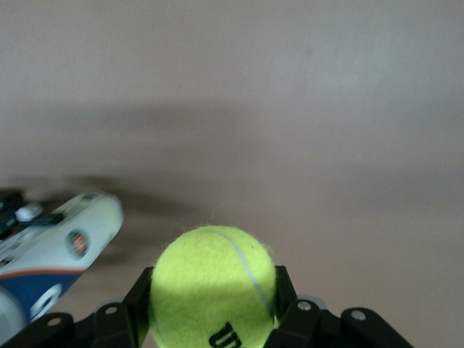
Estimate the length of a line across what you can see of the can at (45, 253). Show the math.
Physical span ≈ 7.4 cm
Edges: (26, 227), (69, 286)
Span in the image = sqrt((69 - 26)^2 + (286 - 227)^2) = 73 px
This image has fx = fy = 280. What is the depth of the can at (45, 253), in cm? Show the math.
Distance = focal length * physical span / span in the image = 280 * 7.4 / 73 = 28.4 cm
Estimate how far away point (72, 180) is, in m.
0.383
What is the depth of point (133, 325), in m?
0.115
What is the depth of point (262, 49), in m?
0.330
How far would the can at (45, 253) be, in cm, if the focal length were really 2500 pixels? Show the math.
Distance = focal length * physical span / span in the image = 2500 * 7.4 / 73 = 253.4 cm
